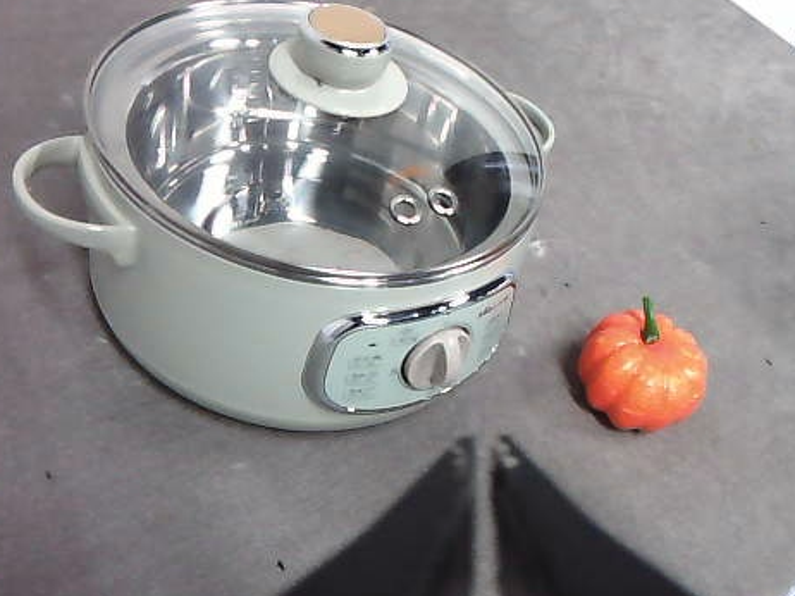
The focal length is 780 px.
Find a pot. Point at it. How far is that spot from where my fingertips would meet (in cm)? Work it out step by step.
Where the fingertips would meet: pixel (483, 462), depth ≈ 13.3 cm
Pot: pixel (246, 305), depth ≈ 35.4 cm
Ahead = object depth − fingertip depth = 35.4 − 13.3 = 22.1 cm
Right of the fingertips ≈ -10.7 cm
Down from the fingertips ≈ -2.6 cm
Distance = √(ahead² + right² + down²) = √(22.1² + (-10.7)² + (-2.6)²) = 24.7 cm
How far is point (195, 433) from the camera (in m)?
0.427
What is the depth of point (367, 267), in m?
0.526
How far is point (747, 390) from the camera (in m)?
0.572
